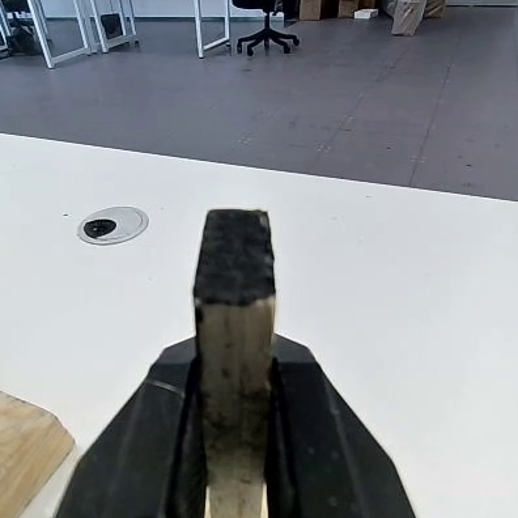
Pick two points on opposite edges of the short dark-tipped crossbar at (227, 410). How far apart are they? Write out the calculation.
True size ≈ 1.2 cm
Edges: (203, 410), (268, 410)
Size in the image = 268 - 203 = 65 px
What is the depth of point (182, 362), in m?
0.077
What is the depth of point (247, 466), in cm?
8.1
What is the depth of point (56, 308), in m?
0.260
